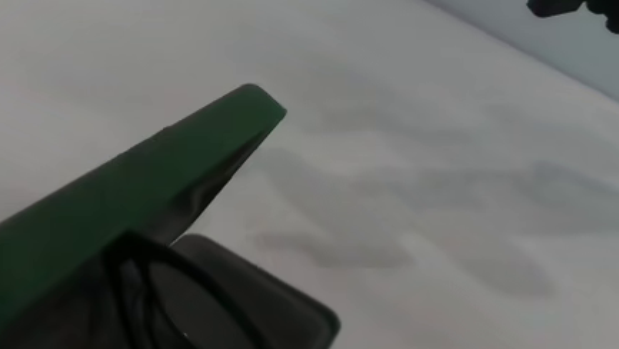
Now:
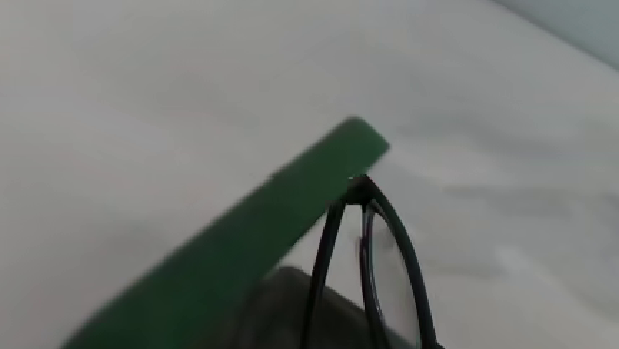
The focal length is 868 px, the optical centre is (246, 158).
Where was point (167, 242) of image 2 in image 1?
hidden
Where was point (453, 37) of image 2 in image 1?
[373, 31]
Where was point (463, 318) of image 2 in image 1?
[359, 289]
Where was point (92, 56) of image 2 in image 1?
[1, 45]
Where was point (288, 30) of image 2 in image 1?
[206, 22]
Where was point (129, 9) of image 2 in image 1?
[43, 0]
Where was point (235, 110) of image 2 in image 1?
[145, 97]
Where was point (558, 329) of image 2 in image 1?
[451, 299]
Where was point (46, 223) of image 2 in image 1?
out of view
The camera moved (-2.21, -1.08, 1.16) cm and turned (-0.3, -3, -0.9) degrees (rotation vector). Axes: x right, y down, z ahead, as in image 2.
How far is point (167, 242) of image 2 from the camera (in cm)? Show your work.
Same point in image 1: hidden, so can't triangulate
Depth by eye: about 32.7 cm
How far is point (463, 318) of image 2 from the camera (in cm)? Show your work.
Same point in image 1: (359, 289)
Lens distortion: small
Without the rotation = (359, 289) rotated by (0.3, 3, 0.9) degrees = (403, 288)
Disparity in x = 403 - 463 = -60 px
Pixels from centre = 403 - 246 = 157 px
Depth = (focal length * move right - pixels from centre * move ahead) / disparity = (868 * (-2.21) - 157 * 1.16) / (-60) = (-1918.28 - 182.12) / (-60) = -2100.4 / (-60) = 35.0 cm
